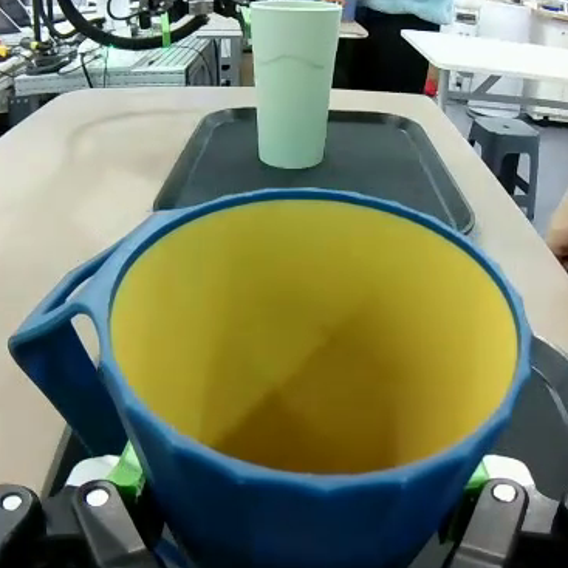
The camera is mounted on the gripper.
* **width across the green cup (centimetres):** 7.3
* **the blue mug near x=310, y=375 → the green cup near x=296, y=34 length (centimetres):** 40.1
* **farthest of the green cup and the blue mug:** green cup
